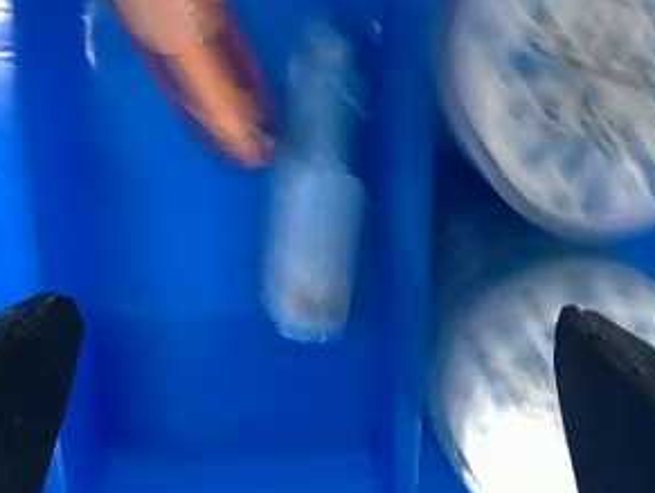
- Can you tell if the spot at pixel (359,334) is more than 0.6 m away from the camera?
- Nope.
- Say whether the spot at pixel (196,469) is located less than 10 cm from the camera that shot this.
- Nope.
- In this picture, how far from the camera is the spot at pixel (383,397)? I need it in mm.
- 249 mm.
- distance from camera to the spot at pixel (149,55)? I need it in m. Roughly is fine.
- 0.21 m.
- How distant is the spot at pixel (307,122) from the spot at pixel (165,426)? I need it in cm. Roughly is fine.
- 10 cm.
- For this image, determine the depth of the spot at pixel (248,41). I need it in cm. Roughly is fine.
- 23 cm.
